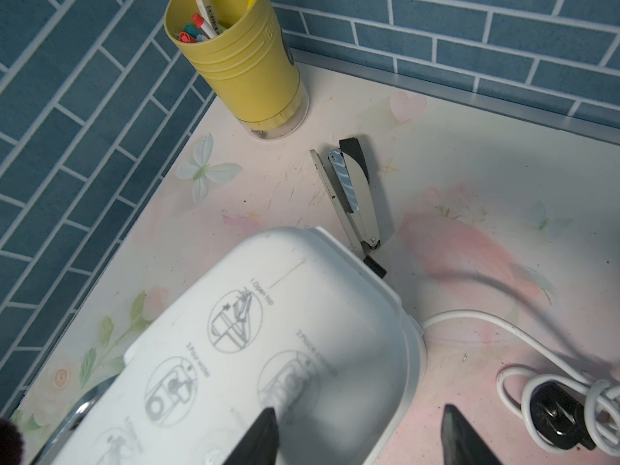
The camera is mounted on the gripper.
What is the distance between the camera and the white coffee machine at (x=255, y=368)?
The depth is 0.108 metres.

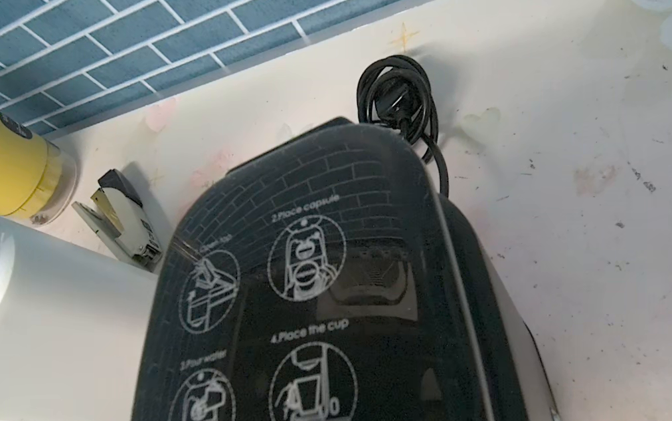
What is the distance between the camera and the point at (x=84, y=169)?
The depth is 0.641 metres.

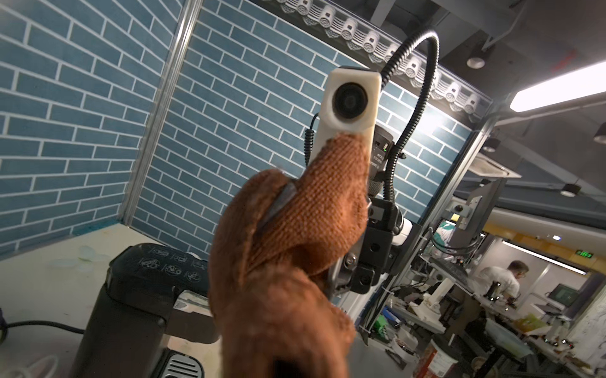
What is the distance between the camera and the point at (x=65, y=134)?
The depth is 0.509 metres.

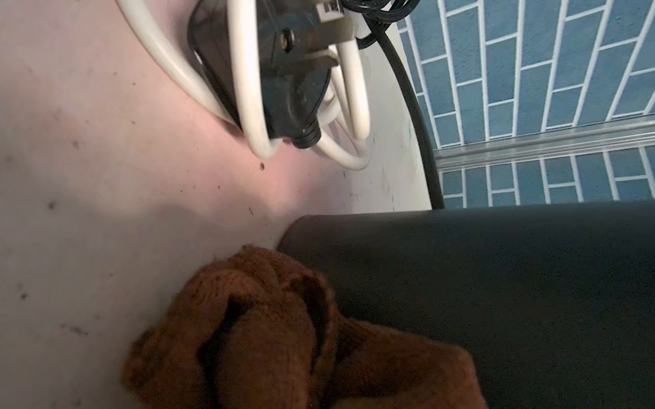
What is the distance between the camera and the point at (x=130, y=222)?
The depth is 0.074 metres.

